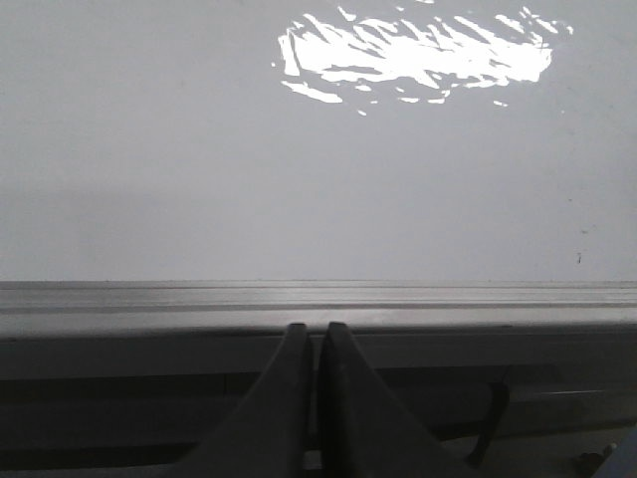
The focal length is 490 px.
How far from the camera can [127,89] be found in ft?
0.63

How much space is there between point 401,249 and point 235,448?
14.3cm

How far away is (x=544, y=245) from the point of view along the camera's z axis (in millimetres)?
211

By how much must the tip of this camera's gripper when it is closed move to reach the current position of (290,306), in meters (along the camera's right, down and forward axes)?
(-0.010, 0.000, 0.067)

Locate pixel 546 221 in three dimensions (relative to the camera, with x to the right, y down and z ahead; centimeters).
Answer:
(9.8, 0.1, 21.2)

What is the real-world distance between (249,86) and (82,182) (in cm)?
7.4

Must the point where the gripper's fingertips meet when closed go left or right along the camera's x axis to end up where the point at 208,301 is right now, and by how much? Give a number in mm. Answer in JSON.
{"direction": "left", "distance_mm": 40}

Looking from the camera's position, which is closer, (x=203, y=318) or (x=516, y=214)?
(x=203, y=318)

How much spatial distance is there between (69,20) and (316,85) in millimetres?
99

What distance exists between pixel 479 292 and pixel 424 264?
2.5cm

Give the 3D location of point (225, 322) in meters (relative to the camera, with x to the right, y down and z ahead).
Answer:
(-0.033, 0.037, 0.174)

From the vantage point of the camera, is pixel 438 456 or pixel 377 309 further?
pixel 377 309

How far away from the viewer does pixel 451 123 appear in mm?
212

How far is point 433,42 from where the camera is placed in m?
0.22

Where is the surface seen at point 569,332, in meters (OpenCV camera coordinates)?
(0.103, 0.047, 0.204)

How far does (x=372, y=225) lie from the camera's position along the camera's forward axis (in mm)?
200

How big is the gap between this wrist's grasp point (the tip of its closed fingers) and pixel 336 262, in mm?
81

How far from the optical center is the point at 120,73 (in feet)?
0.63

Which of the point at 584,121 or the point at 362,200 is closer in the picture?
the point at 362,200

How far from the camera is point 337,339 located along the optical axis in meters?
0.10

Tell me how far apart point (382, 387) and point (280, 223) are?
11.7 cm

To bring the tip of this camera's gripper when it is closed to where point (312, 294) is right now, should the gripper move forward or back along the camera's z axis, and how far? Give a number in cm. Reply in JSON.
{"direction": "forward", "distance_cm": 7.1}

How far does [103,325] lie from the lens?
167 millimetres

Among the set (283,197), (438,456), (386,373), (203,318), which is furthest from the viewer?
(386,373)

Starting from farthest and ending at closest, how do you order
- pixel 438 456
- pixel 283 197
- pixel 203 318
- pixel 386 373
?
1. pixel 386 373
2. pixel 283 197
3. pixel 203 318
4. pixel 438 456

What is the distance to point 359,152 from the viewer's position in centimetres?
20.4
